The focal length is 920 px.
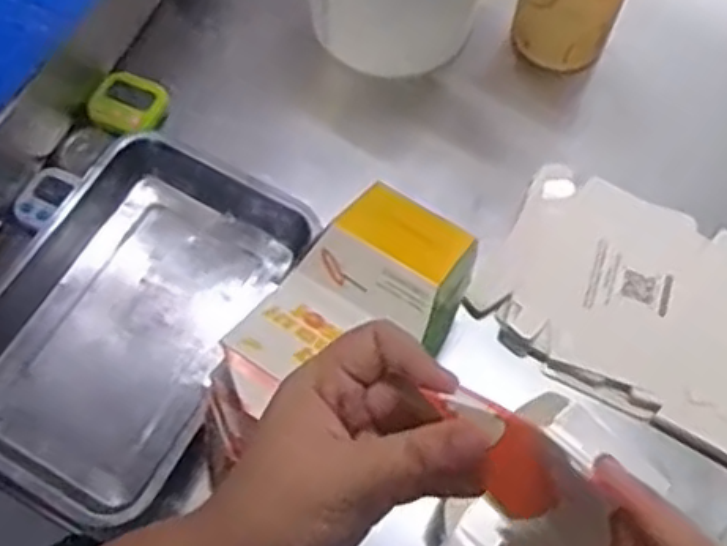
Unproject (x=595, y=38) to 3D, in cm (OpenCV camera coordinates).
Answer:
(21.4, -21.7, 85.6)

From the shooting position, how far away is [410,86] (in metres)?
0.88

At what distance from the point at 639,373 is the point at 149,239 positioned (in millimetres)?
429

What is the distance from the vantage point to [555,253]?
79.8 cm

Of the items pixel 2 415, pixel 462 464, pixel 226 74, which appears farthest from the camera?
pixel 226 74

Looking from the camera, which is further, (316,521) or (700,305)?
(700,305)

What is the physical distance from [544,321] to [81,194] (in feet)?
1.31

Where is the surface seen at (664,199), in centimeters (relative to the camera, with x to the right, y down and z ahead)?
(27.4, -6.7, 84.8)

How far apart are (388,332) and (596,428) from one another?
398 mm

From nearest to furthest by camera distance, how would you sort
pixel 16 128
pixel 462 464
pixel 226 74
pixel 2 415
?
pixel 462 464
pixel 2 415
pixel 16 128
pixel 226 74

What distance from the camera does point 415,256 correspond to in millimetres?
660

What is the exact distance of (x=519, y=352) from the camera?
0.77m

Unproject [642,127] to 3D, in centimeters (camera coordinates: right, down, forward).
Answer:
(26.3, -13.8, 87.5)

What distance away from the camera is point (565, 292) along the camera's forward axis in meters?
0.78

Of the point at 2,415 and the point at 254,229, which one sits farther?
the point at 254,229

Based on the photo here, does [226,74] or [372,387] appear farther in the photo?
[226,74]

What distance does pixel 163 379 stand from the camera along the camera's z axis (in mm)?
738

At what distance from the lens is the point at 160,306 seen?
0.77 m

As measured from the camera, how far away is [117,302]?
0.77 meters

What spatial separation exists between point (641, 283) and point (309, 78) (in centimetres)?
36.1

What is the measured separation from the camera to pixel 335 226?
0.65m

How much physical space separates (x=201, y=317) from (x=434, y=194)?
0.821ft

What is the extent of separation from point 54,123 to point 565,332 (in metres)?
0.49
